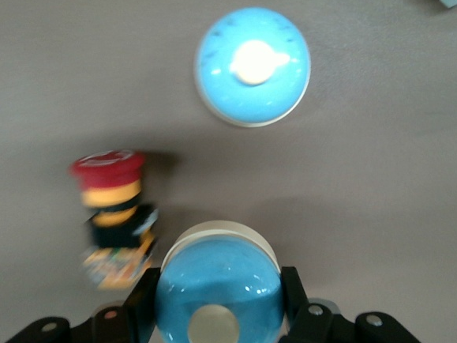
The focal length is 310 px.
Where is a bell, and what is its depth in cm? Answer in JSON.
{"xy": [221, 281], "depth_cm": 12.2}
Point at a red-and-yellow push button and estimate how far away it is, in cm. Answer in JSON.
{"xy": [114, 216], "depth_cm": 17.4}
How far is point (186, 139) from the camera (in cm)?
19.0
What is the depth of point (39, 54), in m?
0.181
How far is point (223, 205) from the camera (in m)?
0.198
